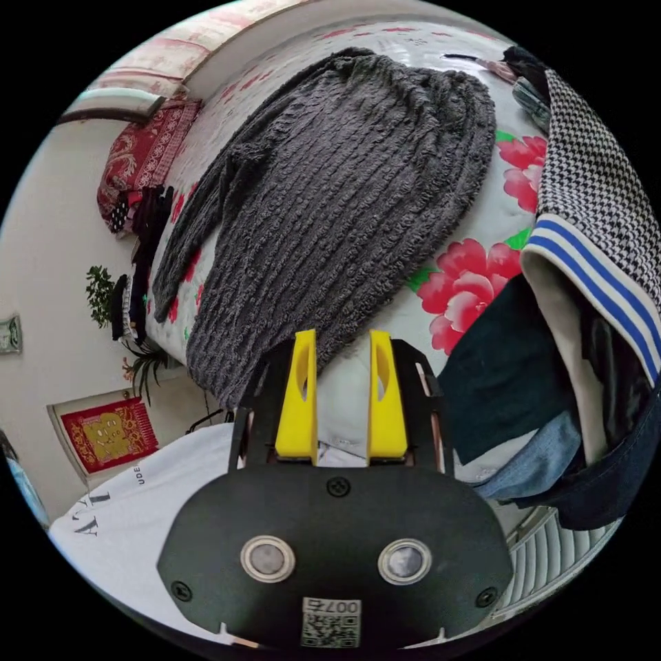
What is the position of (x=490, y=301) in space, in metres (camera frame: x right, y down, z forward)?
(0.191, -0.043, 0.177)

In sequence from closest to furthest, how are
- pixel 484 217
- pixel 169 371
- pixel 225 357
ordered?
pixel 484 217
pixel 225 357
pixel 169 371

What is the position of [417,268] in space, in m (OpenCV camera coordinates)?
(0.107, -0.083, 0.208)

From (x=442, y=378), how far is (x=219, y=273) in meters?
0.45

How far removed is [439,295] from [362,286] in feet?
0.31

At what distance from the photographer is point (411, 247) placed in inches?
7.85

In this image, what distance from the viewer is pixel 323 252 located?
0.26 metres

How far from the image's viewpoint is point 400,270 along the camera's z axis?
0.21 m

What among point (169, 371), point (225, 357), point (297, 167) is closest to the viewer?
point (297, 167)

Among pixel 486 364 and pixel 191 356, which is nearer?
pixel 486 364

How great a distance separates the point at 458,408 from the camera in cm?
19.1

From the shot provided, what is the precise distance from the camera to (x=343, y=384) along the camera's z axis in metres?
0.27

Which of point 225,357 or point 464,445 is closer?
point 464,445

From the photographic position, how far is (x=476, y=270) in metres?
0.18

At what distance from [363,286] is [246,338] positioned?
23.0 centimetres

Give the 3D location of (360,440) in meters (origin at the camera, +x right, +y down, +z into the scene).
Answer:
(0.049, 0.150, 0.262)

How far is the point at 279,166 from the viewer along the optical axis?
0.27 m

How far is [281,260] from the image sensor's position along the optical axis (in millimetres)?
288

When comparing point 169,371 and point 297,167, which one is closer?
point 297,167

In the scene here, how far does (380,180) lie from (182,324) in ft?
2.34

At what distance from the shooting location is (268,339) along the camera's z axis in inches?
12.41

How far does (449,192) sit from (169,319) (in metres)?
0.96

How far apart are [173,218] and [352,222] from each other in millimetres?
1065
